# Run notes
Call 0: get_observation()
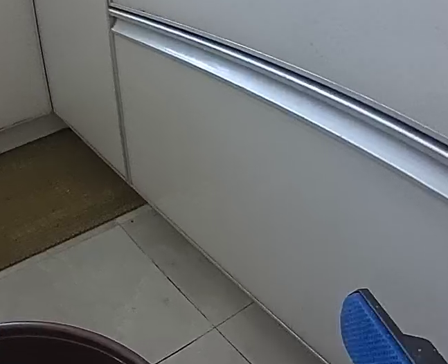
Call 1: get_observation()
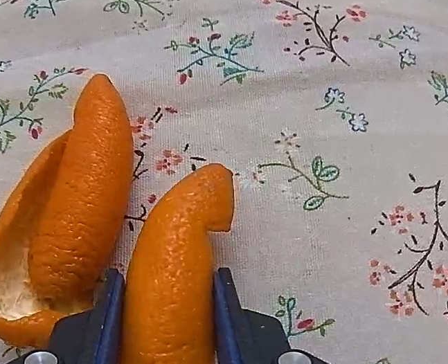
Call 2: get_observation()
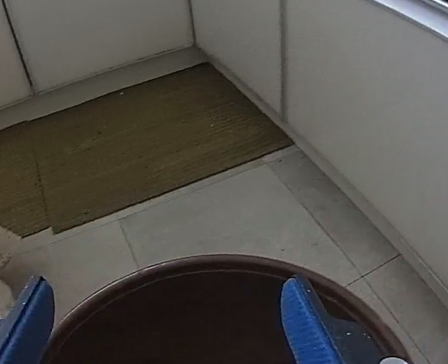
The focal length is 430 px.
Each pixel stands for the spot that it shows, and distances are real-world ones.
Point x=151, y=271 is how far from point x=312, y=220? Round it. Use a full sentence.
The direct distance between point x=312, y=220 and point x=151, y=271 works out to 18 in.

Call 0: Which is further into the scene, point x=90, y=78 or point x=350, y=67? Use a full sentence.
As for point x=90, y=78 and point x=350, y=67, the farther away is point x=90, y=78.

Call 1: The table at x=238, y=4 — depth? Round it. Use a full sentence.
From where the picture was taken, the table at x=238, y=4 is about 8 in away.

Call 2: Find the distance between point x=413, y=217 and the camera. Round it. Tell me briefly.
Point x=413, y=217 lies at roughly 20 in from the camera.

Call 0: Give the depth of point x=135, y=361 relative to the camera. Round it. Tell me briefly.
Looking through the camera, point x=135, y=361 is about 11 in away.

